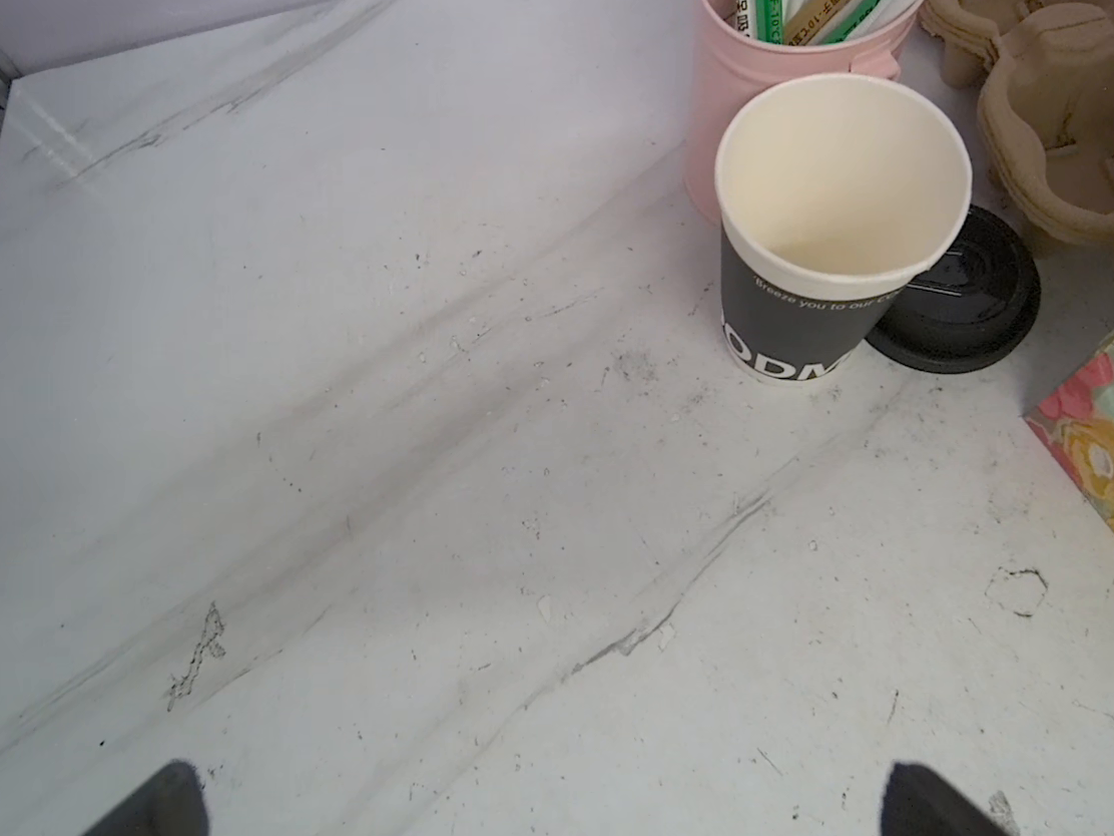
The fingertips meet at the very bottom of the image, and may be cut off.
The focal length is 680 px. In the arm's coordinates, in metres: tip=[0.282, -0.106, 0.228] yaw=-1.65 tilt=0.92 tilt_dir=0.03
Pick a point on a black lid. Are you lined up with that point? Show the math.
Black lid: pixel (959, 319)
Spot straight below the gripper: (618, 780)
Gap right in the image ~ 0.171 m
Gap up in the image ~ 0.180 m
Image right, in the arm's axes = (cos(yaw), sin(yaw)) = (cos(-1.65), sin(-1.65)) = (-0.079, -0.997)
Image up, in the arm's axes = (-sin(yaw), cos(yaw)) = (0.997, -0.079)
Move = gap right * image right + gap up * image up = 0.171 * (-0.079, -0.997) + 0.180 * (0.997, -0.079) = (0.166, -0.185) m
Goal = tip + move = (0.282, -0.106) + (0.166, -0.185) = (0.448, -0.291) m
Length of the move = sqrt(0.166**2 + (-0.185)**2) = 0.249 m
Lined up (within 0.02 m)? 0.249 >= 0.02, so no
